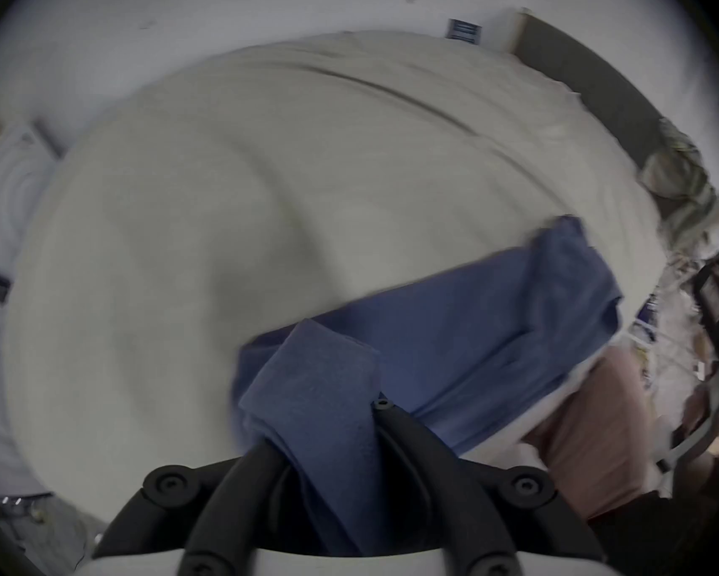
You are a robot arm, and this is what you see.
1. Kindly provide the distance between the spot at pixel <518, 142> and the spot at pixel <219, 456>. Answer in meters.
0.596 metres
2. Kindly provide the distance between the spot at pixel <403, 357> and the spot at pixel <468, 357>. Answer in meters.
0.054 metres
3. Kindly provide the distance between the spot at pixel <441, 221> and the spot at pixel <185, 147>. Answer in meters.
0.361 metres
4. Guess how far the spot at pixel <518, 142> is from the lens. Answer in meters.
0.318 metres
